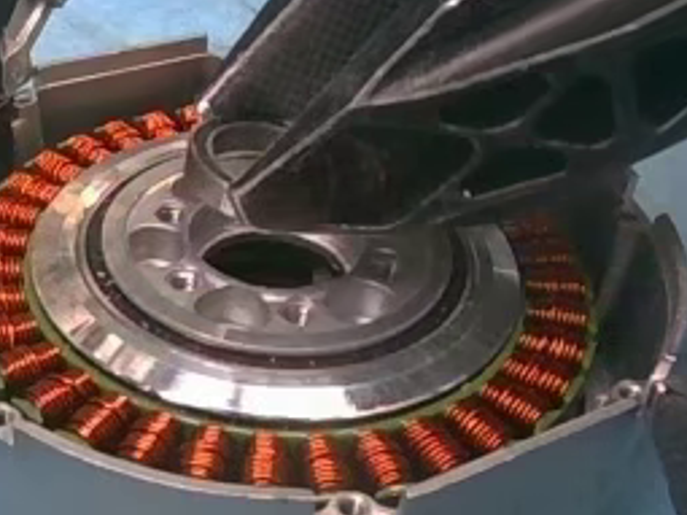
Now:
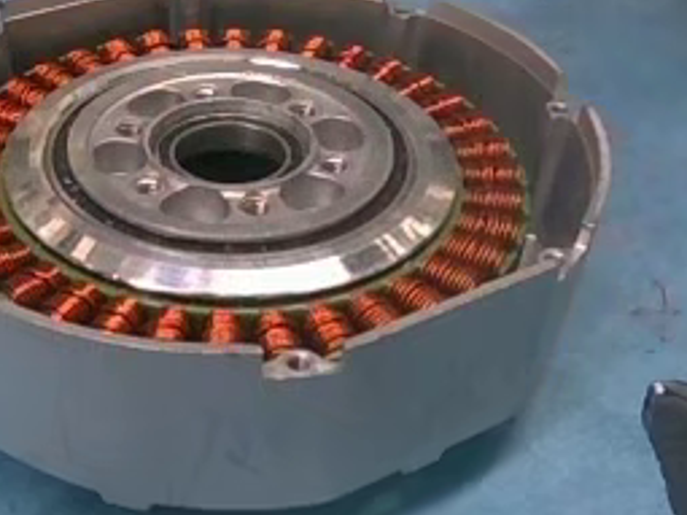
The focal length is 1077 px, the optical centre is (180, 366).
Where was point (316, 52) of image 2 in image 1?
hidden
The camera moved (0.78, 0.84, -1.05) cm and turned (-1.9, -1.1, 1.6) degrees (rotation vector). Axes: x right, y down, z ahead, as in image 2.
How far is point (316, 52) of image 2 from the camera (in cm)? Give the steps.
Same point in image 1: hidden, so can't triangulate
Depth by eye ≈ 16.3 cm
